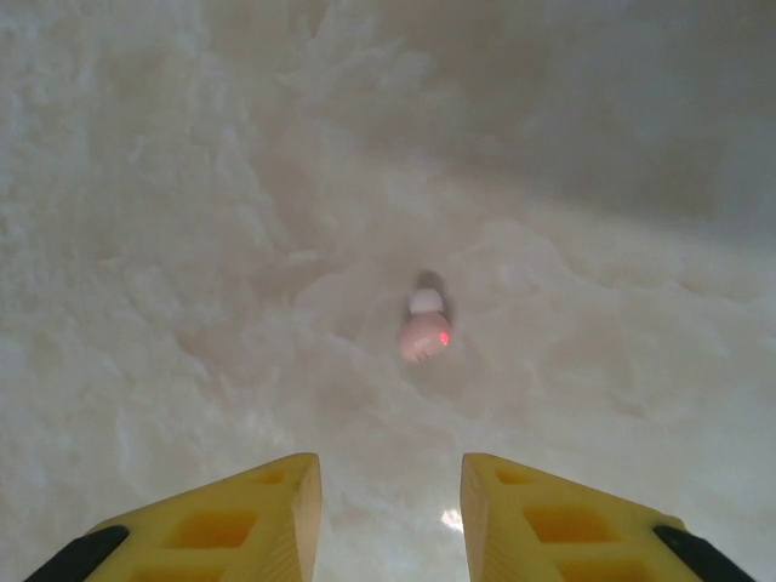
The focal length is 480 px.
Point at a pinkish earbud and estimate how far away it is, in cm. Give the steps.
Location: (424, 336)
Endpoints: (424, 289), (424, 358)
Apparent size = 358 - 289 = 69 px
Physical size: about 2.6 cm
Depth = focal length * physical size / apparent size = 480 * 2.6 / 69 = 18.1 cm
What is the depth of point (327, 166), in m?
0.20
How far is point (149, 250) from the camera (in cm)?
25.1
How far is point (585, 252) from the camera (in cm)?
16.0
